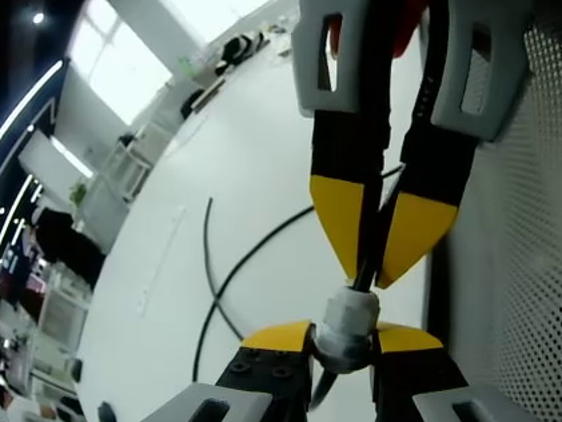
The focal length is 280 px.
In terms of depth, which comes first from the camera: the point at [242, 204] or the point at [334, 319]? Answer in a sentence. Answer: From the camera's viewpoint, the closer of the point at [242, 204] and the point at [334, 319] is the point at [334, 319].
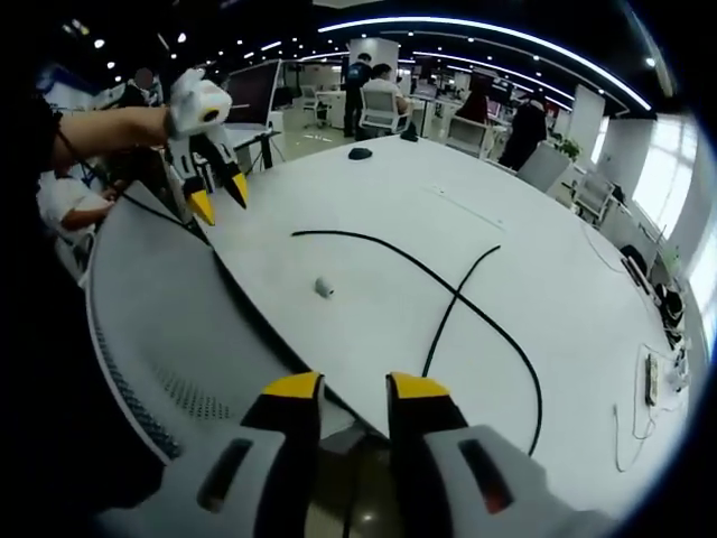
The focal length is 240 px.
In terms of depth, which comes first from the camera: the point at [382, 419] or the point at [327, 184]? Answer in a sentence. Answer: From the camera's viewpoint, the closer of the point at [382, 419] and the point at [327, 184] is the point at [382, 419].
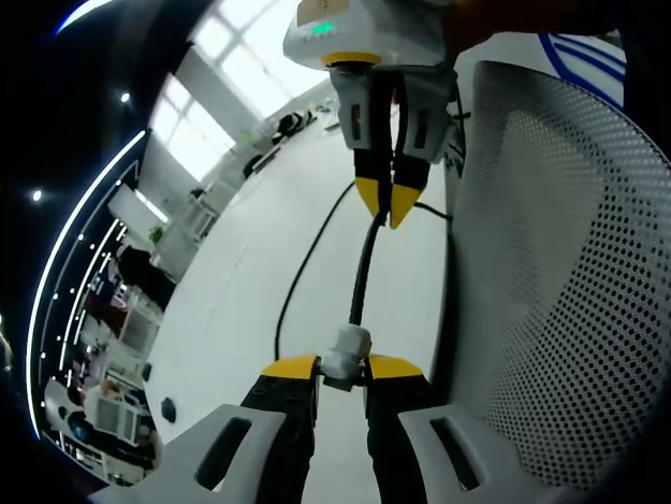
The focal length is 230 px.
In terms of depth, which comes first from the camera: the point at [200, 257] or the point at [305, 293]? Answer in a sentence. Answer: From the camera's viewpoint, the closer of the point at [200, 257] and the point at [305, 293] is the point at [305, 293].
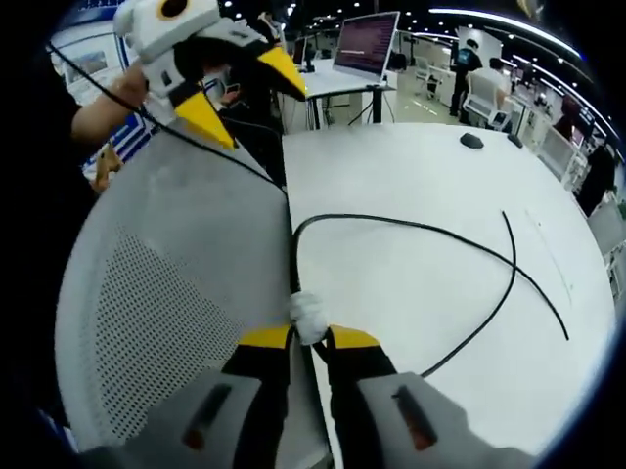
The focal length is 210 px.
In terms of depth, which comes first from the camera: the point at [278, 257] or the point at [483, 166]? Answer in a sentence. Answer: From the camera's viewpoint, the closer of the point at [278, 257] and the point at [483, 166] is the point at [278, 257].
